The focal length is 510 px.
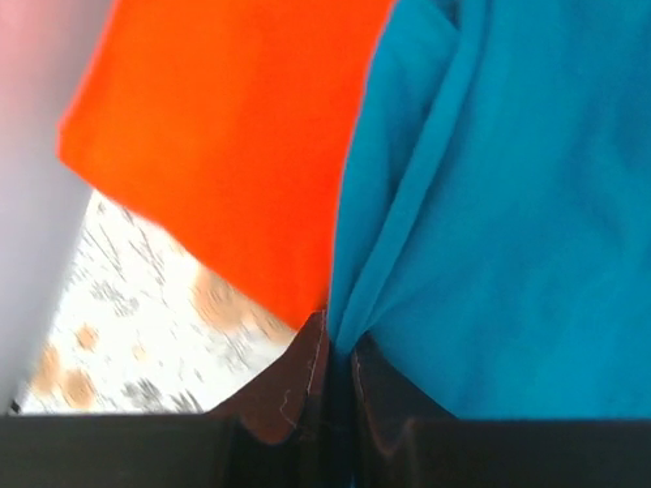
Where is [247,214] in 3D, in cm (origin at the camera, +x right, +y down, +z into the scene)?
(-3.9, -1.5, 26.1)

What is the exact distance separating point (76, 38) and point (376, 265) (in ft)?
0.981

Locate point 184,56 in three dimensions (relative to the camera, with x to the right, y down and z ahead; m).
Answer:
(-0.076, -0.100, 0.281)

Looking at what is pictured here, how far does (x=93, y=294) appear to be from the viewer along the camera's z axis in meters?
0.350

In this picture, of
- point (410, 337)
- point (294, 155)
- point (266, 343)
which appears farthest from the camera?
point (266, 343)

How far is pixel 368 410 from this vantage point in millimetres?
80

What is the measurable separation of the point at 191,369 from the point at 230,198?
11.6 centimetres

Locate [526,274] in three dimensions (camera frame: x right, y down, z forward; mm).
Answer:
(70, 11, 176)

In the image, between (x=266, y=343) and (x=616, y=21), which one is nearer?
(x=616, y=21)

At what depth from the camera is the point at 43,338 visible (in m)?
0.378

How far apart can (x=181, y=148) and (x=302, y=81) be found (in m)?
0.077

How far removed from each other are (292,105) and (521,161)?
4.84 inches

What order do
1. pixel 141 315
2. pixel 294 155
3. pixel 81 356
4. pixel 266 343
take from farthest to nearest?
pixel 81 356 → pixel 141 315 → pixel 266 343 → pixel 294 155

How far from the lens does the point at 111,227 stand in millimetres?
344

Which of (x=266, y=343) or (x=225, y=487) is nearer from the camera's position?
(x=225, y=487)

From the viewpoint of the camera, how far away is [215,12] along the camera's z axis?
27.3cm

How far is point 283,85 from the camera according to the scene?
0.254m

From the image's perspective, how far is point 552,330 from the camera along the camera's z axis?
18.3cm

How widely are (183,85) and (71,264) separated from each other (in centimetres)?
16.7

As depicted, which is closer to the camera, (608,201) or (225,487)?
(225,487)

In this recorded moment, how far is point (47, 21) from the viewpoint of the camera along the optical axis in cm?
31.8

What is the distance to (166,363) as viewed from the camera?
0.321 metres

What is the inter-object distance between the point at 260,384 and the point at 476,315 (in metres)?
0.103
